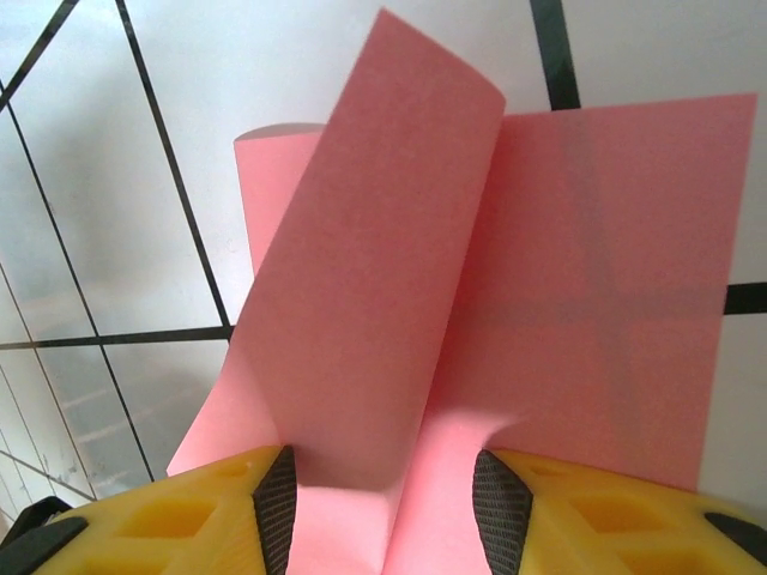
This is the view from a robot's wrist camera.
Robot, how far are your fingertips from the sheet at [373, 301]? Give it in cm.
roughly 3.7cm
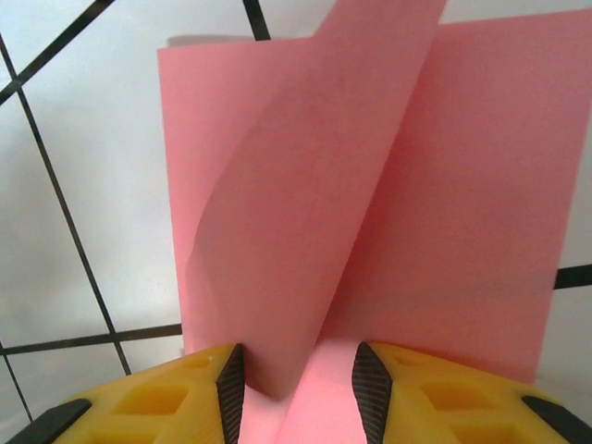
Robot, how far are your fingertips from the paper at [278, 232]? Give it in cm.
roughly 3.3cm
